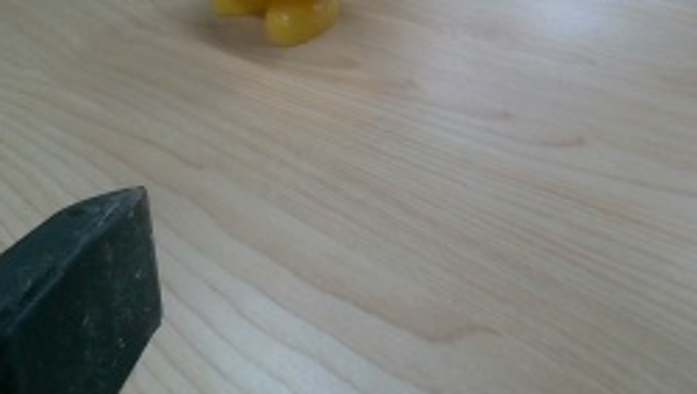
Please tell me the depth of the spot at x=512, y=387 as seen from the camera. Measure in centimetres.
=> Approximately 15.9 centimetres.
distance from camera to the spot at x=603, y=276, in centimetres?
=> About 18.1 centimetres.
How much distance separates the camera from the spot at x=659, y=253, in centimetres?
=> Depth: 18.4 centimetres.
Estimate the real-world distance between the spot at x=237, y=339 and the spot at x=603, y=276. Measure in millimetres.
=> About 112 millimetres, straight-line.
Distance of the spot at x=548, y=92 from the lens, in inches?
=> The spot at x=548, y=92 sits about 10.1 inches away.
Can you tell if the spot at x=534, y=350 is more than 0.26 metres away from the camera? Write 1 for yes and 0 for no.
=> 0
